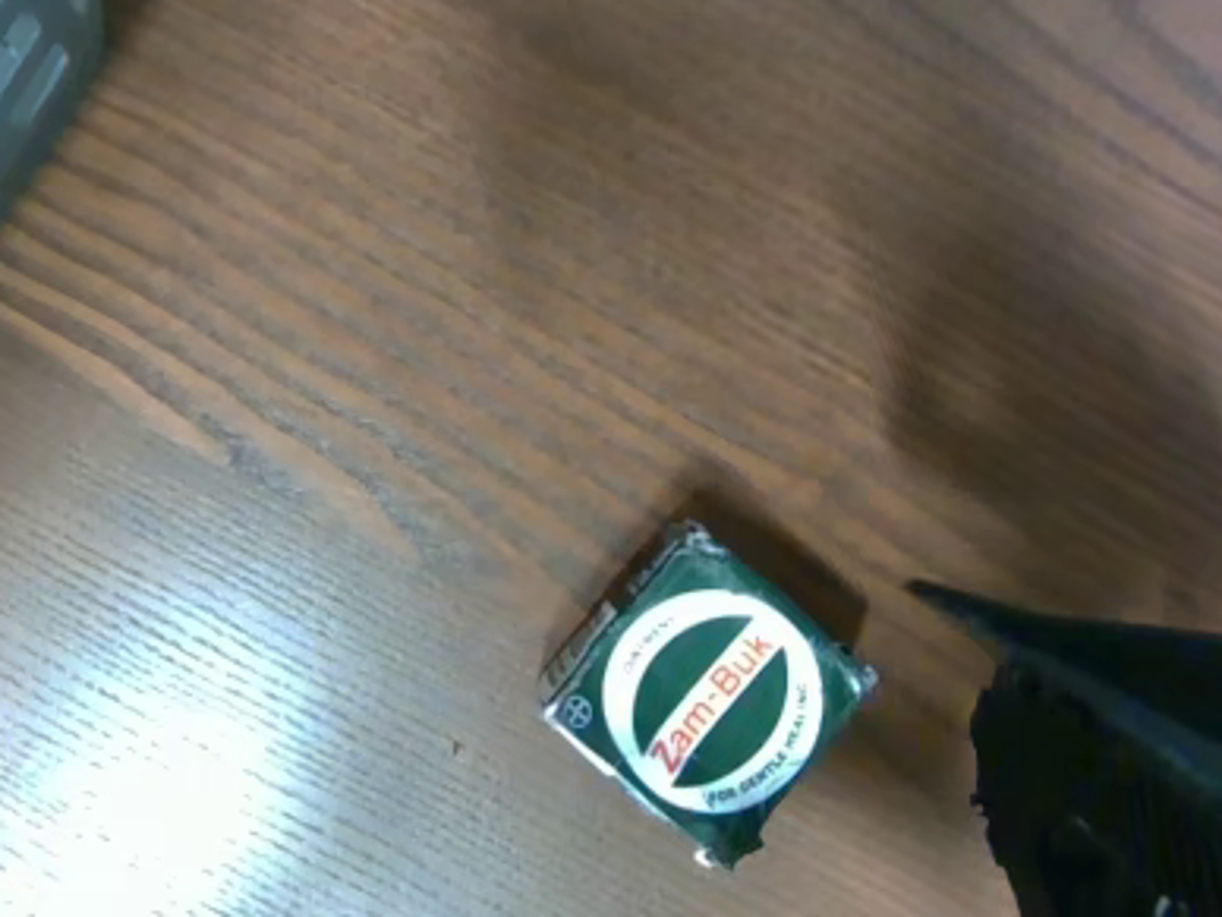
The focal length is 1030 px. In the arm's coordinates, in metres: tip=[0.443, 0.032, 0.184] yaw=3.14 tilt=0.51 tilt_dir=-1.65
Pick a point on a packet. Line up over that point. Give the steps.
Packet: pixel (710, 691)
Going straight down, the gripper lands at: (439, 506)
Offset right in the image ≈ 0.069 m
Offset up in the image ≈ -0.044 m
Image right, in the arm's axes = (cos(yaw), sin(yaw)) = (cos(3.14), sin(3.14)) = (-1.000, 0.002)
Image up, in the arm's axes = (-sin(yaw), cos(yaw)) = (-0.002, -1.000)
Move = offset right × image right + offset up × image up = 0.069 × (-1.000, 0.002) + (-0.044) × (-0.002, -1.000) = (-0.069, 0.044) m
Target = tip + move = (0.443, 0.032) + (-0.069, 0.044) = (0.374, 0.076) m
Distance to move = √((-0.069)² + 0.044²) = 0.082 m
Lined up already (within 0.02 m)? 0.082 ≥ 0.02, so no
